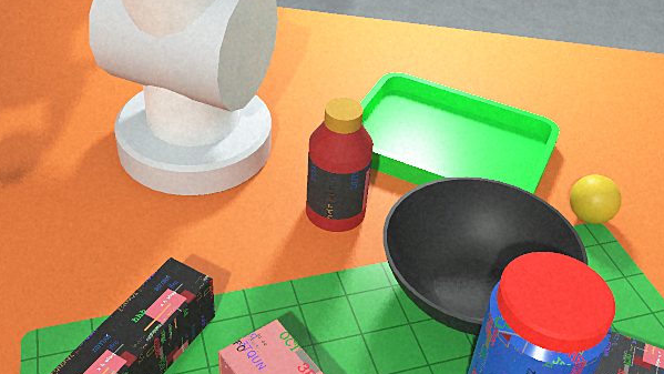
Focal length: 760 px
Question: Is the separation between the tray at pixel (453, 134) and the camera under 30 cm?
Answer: No.

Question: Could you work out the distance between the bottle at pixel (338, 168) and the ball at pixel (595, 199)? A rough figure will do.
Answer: 22 cm.

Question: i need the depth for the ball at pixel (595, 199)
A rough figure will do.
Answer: 64 cm.

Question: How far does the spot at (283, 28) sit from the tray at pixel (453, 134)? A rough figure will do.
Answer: 26 cm.

